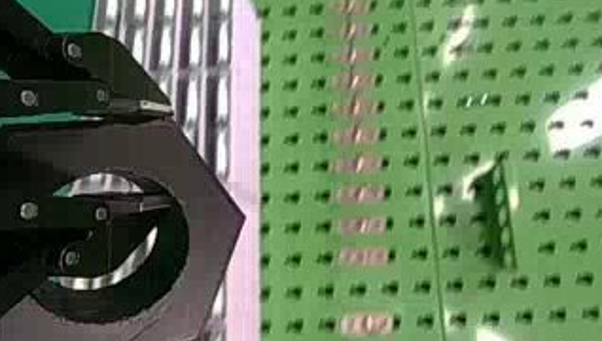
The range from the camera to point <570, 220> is 60.8 centimeters.
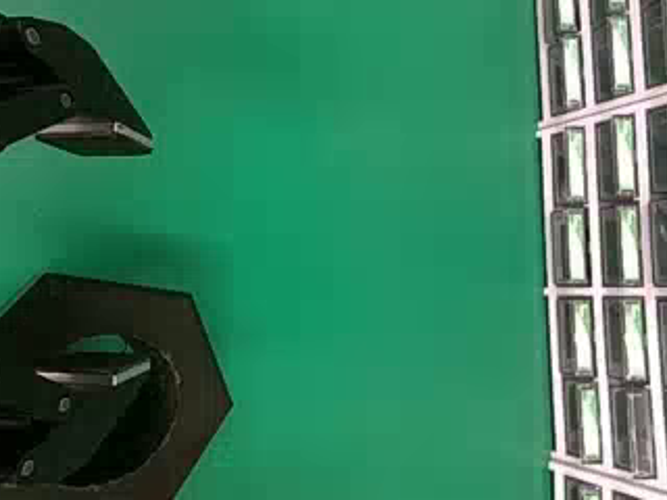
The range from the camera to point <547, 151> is 44.7 centimeters.
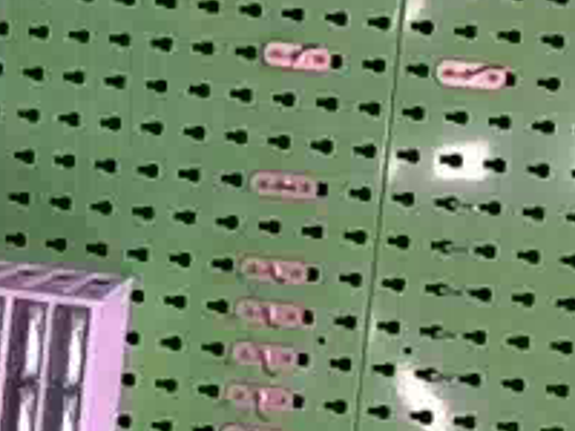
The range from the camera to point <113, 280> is 68.7 centimeters.
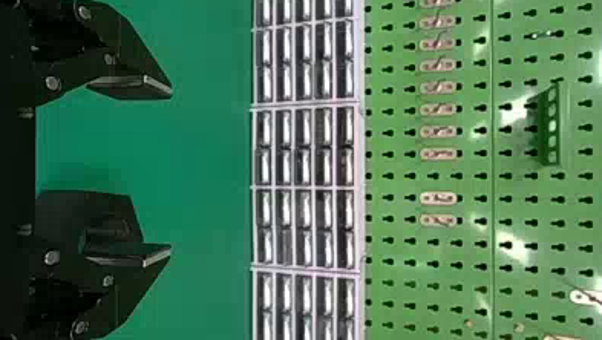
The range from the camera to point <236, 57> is 64.5 centimeters.
